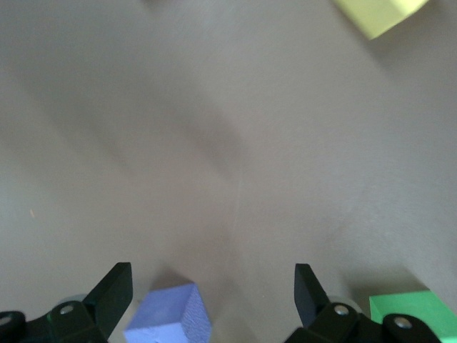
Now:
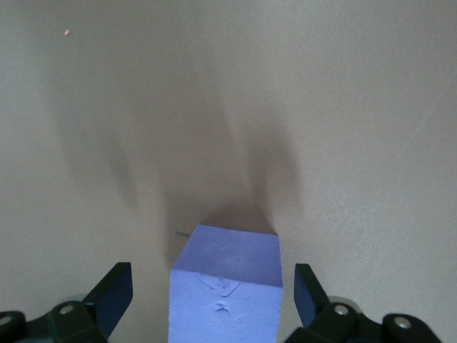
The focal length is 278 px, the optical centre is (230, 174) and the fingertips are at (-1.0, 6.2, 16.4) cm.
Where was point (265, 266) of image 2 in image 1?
[177, 310]
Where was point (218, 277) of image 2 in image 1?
[148, 328]
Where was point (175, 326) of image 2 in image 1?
out of view
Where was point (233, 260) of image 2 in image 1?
[159, 312]
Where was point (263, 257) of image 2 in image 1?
[178, 304]
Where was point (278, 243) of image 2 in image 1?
[191, 289]
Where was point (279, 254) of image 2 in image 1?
[188, 298]
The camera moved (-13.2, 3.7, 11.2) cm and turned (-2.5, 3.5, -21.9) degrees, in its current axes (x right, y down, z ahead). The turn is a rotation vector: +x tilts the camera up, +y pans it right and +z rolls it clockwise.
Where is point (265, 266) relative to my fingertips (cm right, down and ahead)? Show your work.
Same point in image 1: (177, 310)
Lens distortion: small
Without the rotation = (177, 310) rotated by (2.5, -3.5, 21.9) degrees = (116, 265)
Disparity in x = 116 - 265 = -149 px
Pixels from centre = 116 - 230 = -114 px
Depth = (focal length * move right - pixels from centre * move ahead) / disparity = (278 * (-13.2) - (-114) * 11.2) / (-149) = (-3669.6 - (-1276.8)) / (-149) = -2392.8 / (-149) = 16.1 cm
Right of the camera = (x - centre x) * depth / focal length = (265 - 230) * 16.1 / 278 = 2.0 cm
Down from the camera = (y - centre y) * depth / focal length = (266 - 174) * 16.1 / 278 = 5.3 cm
Offset = (right, down, depth) - fingertips = (2.0, 5.3, 16.1) - (-1.0, 6.2, 16.4) = (3.0, -0.9, -0.3) cm
Is that point where the fingertips would close? maybe
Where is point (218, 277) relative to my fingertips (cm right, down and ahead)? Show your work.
Same point in image 1: (148, 328)
Lens distortion: small
Without the rotation = (148, 328) rotated by (2.5, -3.5, 21.9) degrees = (81, 272)
Disparity in x = 81 - 218 = -137 px
Pixels from centre = 81 - 230 = -149 px
Depth = (focal length * move right - pixels from centre * move ahead) / disparity = (278 * (-13.2) - (-149) * 11.2) / (-137) = (-3669.6 - (-1668.8)) / (-137) = -2000.8 / (-137) = 14.6 cm
Right of the camera = (x - centre x) * depth / focal length = (218 - 230) * 14.6 / 278 = -0.6 cm
Down from the camera = (y - centre y) * depth / focal length = (277 - 174) * 14.6 / 278 = 5.4 cm
Offset = (right, down, depth) - fingertips = (-0.6, 5.4, 14.6) - (-1.0, 6.2, 16.4) = (0.4, -0.8, -1.8) cm
Is that point where the fingertips would close? yes
